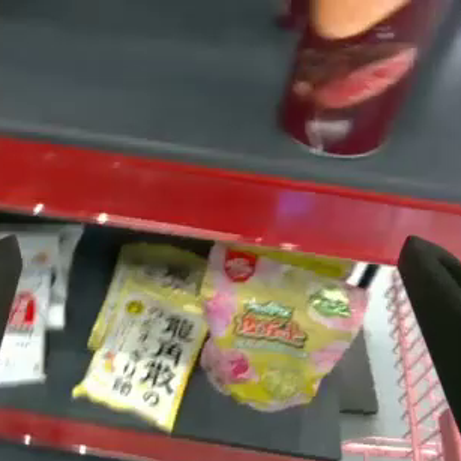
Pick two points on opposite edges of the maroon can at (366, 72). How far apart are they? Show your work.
Real size: about 5.7 cm
Endpoints: (296, 51), (408, 85)
Size in pixels = sqrt((408 - 296)^2 + (85 - 51)^2) = 117 px
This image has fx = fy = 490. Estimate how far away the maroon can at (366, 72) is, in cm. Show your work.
Distance from the camera = focal length * real size / size in pixels = 490 * 5.7 / 117 = 23.9 cm
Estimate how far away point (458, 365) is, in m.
0.102
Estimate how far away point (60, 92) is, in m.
0.302
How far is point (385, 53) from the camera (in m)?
0.227
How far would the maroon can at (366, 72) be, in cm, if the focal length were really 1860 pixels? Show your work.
Distance from the camera = focal length * real size / size in pixels = 1860 * 5.7 / 117 = 90.6 cm
